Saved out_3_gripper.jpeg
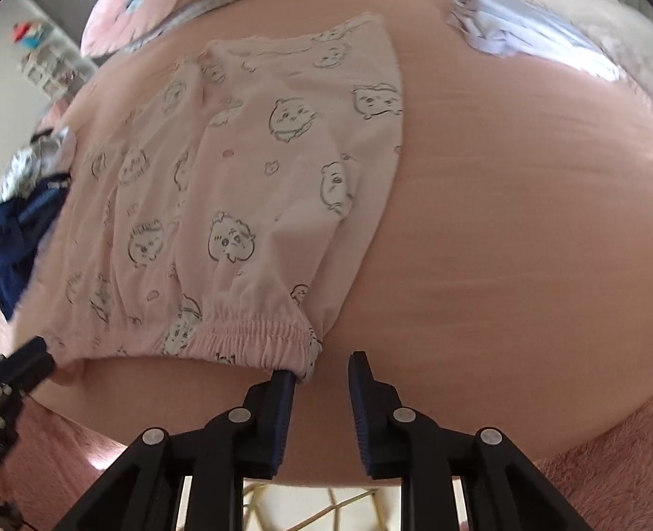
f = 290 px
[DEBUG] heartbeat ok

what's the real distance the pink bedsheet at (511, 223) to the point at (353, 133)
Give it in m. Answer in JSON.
{"result_m": 0.119}
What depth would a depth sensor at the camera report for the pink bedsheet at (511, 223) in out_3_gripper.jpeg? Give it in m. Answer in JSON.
{"result_m": 0.147}
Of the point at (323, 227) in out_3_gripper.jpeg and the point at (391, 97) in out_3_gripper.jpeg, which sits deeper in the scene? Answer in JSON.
{"result": "point at (391, 97) in out_3_gripper.jpeg"}
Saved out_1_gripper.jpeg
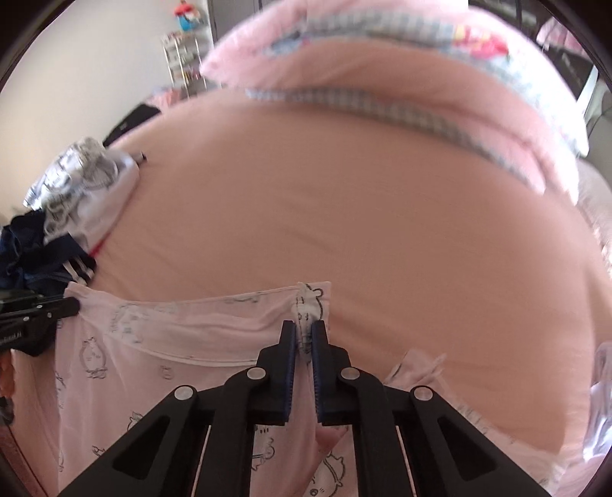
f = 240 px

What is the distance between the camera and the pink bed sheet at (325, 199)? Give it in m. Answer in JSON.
{"result_m": 0.248}
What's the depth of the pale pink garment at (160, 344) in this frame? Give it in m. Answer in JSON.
{"result_m": 0.143}
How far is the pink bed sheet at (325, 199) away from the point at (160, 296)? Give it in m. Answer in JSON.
{"result_m": 0.194}
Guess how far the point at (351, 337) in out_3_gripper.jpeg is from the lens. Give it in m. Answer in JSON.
{"result_m": 0.151}
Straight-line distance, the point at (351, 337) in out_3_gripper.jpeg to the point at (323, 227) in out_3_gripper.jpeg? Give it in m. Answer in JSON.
{"result_m": 0.062}
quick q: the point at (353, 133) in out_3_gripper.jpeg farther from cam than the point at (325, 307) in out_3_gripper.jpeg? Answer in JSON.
{"result": true}
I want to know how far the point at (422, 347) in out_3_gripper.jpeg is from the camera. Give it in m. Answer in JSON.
{"result_m": 0.139}
